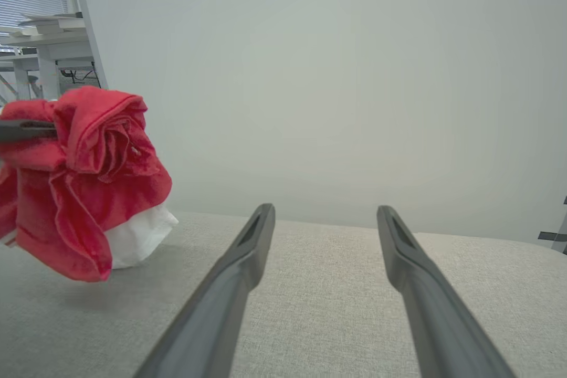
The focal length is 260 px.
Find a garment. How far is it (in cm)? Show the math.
Location: (86, 179)
Edge pixels: (59, 97), (87, 282)
Size in pixels = sqrt((87 - 59)^2 + (282 - 97)^2) = 187 px
True size ≈ 17.2 cm
Distance from the camera = focal length * true size / size in pixels = 260 * 17.2 / 187 = 23.9 cm
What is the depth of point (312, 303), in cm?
29.0
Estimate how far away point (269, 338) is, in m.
0.249
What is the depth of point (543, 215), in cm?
56.0
